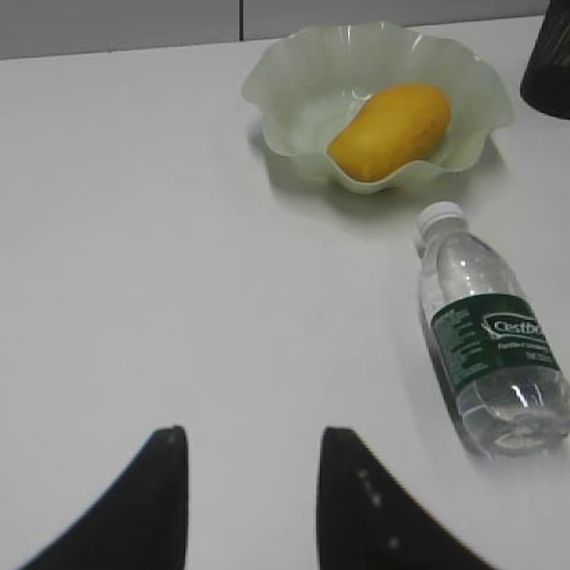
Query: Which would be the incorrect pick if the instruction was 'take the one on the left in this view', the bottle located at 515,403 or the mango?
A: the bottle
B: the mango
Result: A
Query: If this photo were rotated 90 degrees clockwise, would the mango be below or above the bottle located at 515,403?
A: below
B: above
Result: B
